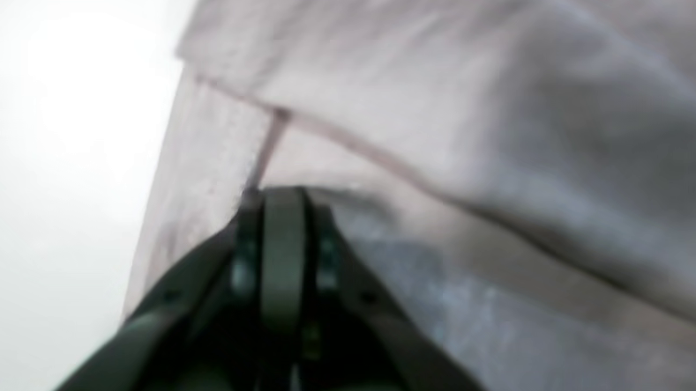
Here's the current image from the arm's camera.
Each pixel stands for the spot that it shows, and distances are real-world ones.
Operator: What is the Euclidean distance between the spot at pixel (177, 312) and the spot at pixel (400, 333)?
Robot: 4 centimetres.
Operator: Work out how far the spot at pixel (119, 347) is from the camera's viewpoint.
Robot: 7 centimetres.
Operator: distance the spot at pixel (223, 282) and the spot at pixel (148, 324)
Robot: 2 centimetres.
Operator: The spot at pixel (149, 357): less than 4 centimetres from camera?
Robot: No.
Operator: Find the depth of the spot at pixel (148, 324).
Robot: 7 centimetres.
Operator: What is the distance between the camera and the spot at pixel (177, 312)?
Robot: 8 centimetres.
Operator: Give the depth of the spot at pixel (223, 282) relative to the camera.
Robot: 9 centimetres.
